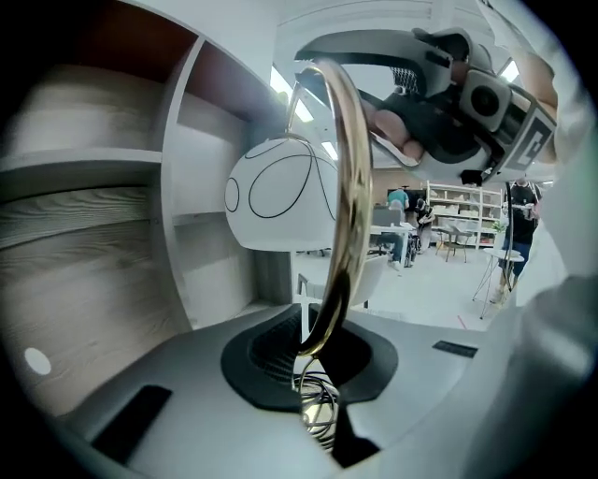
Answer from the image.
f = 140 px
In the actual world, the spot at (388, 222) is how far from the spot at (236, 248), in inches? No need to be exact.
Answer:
83 inches
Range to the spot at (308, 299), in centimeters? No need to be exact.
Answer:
44 centimeters
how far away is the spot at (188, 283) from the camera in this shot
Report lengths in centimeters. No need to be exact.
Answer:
24 centimeters
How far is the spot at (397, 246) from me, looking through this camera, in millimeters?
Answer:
2066 millimeters
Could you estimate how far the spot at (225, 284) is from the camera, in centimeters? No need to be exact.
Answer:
33 centimeters
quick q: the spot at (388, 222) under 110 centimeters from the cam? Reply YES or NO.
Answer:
NO
